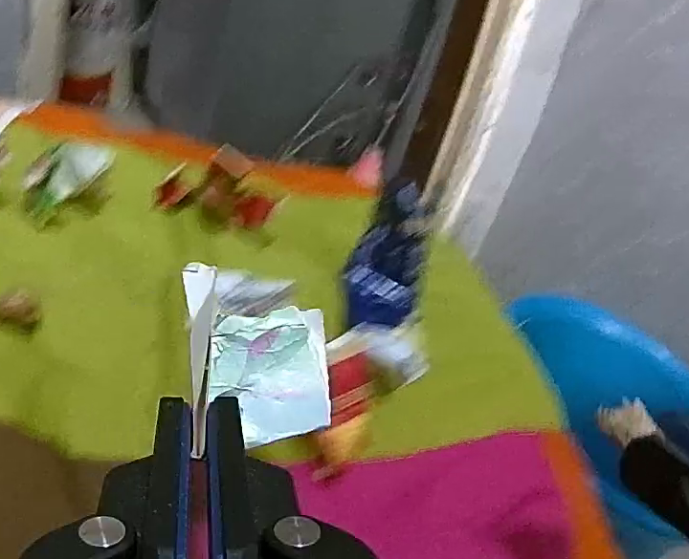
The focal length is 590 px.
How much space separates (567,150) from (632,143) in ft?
0.456

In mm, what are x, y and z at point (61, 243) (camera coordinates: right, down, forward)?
(-129, -17, 248)

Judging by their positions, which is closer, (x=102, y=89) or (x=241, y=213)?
(x=241, y=213)

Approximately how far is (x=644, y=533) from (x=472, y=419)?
0.617 feet

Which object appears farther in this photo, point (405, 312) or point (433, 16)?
point (433, 16)

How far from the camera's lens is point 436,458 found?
231 mm

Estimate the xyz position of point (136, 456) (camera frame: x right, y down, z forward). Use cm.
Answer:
(-6.4, 5.7, 17.3)

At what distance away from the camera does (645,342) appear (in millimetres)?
534

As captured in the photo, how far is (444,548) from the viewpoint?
194mm

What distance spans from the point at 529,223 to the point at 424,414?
2.873 ft

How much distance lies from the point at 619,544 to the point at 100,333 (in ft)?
1.153

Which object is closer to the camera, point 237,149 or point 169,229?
point 169,229

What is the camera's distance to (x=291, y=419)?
0.140 m

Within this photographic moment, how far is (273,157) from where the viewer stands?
123.6cm

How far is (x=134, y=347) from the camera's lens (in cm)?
21.6

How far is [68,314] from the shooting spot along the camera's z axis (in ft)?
0.700

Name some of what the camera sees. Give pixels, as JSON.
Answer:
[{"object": "pale paper wrapper", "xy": [264, 367]}]

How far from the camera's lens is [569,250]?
0.974 meters
